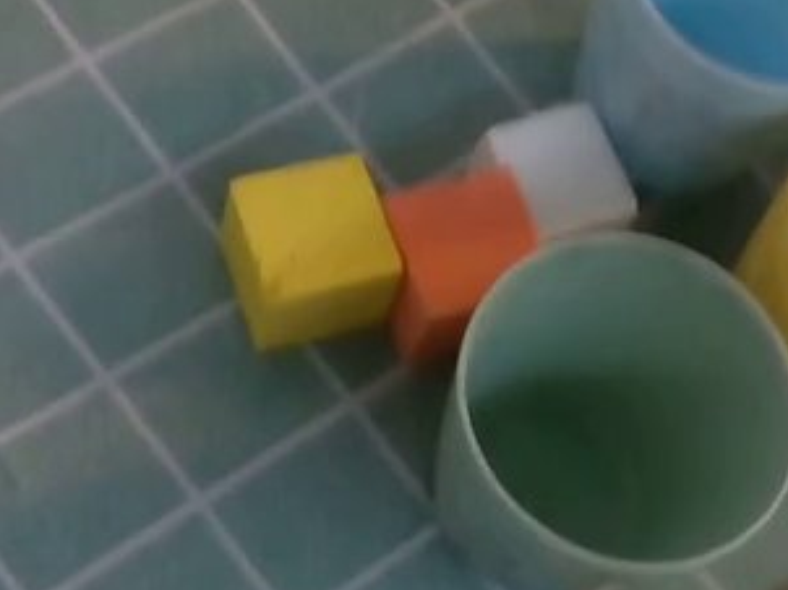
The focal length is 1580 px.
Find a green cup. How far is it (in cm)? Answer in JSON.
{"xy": [619, 439], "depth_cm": 41.0}
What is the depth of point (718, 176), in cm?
43.7
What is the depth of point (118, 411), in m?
0.398
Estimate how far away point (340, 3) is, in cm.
45.2
